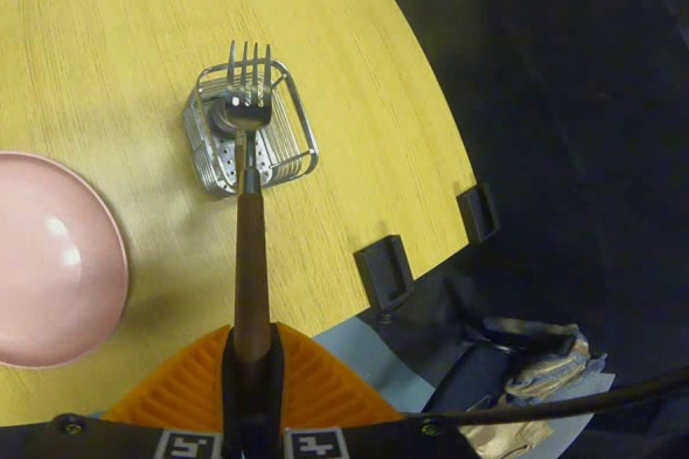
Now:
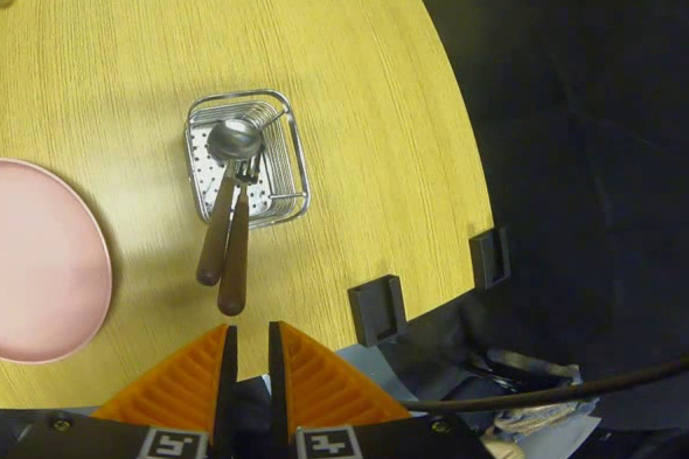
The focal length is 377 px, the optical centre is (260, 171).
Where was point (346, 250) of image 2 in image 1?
[345, 214]
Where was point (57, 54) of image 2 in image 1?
[45, 47]
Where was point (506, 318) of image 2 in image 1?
[493, 283]
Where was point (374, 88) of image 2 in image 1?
[350, 63]
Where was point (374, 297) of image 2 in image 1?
[379, 258]
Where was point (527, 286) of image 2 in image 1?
[513, 250]
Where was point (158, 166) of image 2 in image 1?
[157, 148]
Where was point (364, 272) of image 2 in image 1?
[366, 234]
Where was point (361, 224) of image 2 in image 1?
[356, 189]
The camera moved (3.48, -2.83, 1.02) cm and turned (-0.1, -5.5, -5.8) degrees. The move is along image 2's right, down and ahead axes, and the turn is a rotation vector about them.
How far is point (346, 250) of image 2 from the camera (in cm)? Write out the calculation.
Match in image 1: (345, 214)
Lens distortion: too large to triangulate
Depth ≈ 37.0 cm
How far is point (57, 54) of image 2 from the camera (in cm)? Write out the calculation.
Match in image 1: (45, 47)
Lens distortion: too large to triangulate
Depth ≈ 32.3 cm
